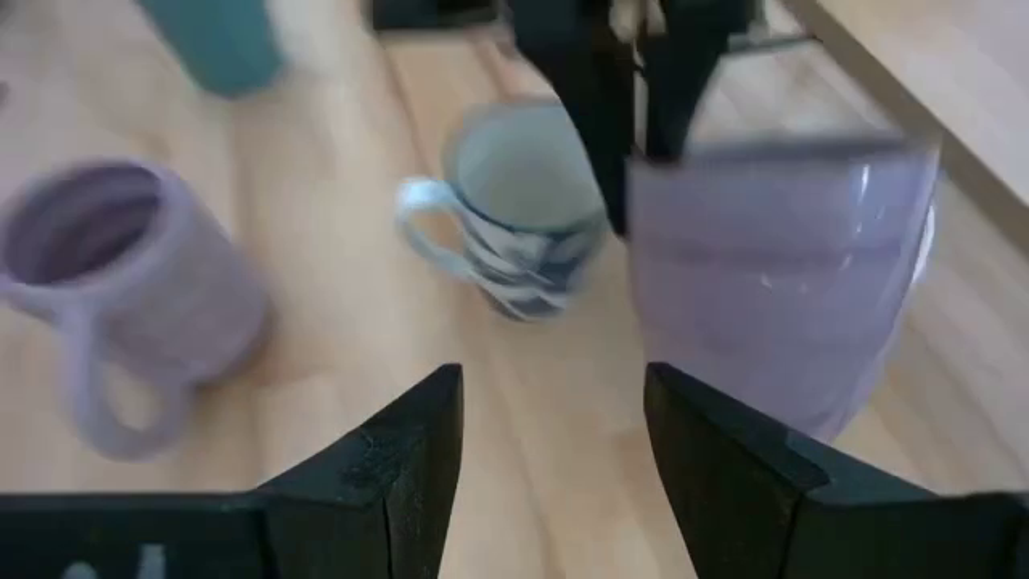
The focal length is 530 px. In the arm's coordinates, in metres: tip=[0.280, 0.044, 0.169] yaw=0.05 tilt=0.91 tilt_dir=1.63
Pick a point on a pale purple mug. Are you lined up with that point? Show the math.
Pale purple mug: at (94, 224)
Spot straight below the gripper: (535, 516)
Offset right in the image ≈ -0.224 m
Offset up in the image ≈ 0.125 m
Image right, in the arm's axes = (cos(yaw), sin(yaw)) = (cos(0.05), sin(0.05)) = (0.999, 0.050)
Image up, in the arm's axes = (-sin(yaw), cos(yaw)) = (-0.050, 0.999)
Move = offset right × image right + offset up × image up = -0.224 × (0.999, 0.050) + 0.125 × (-0.050, 0.999) = (-0.230, 0.114) m
New position = tip + move = (0.280, 0.044) + (-0.230, 0.114) = (0.050, 0.158) m
Length of the move = √((-0.230)² + 0.114²) = 0.257 m
Lined up (within 0.02 m)? 0.257 ≥ 0.02, so no
